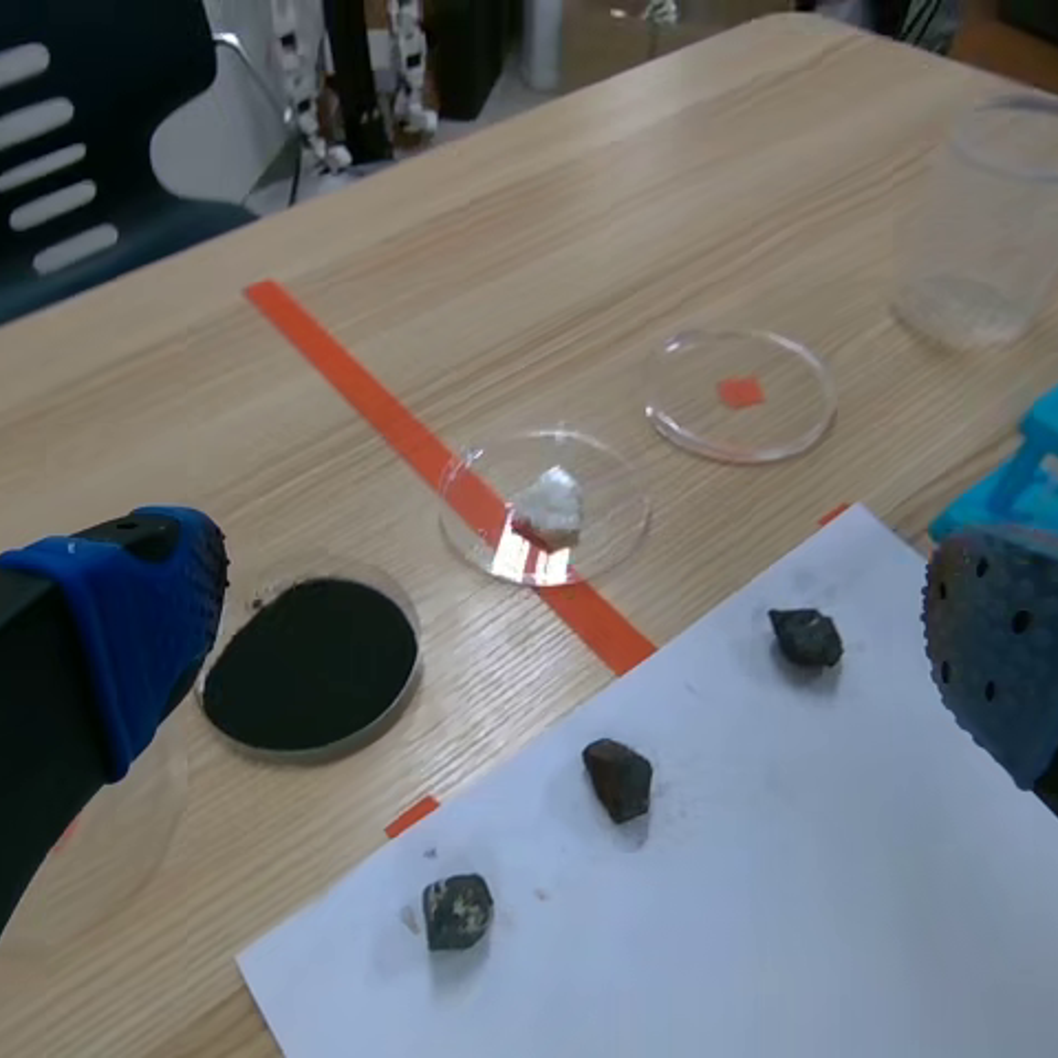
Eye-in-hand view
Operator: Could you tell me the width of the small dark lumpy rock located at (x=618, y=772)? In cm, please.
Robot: 2.0 cm
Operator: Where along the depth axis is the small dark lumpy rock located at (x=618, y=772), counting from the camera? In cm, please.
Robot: 28.1 cm
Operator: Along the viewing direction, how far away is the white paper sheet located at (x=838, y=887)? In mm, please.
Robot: 273 mm
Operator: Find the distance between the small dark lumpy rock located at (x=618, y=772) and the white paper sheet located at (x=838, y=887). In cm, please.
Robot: 7.8 cm
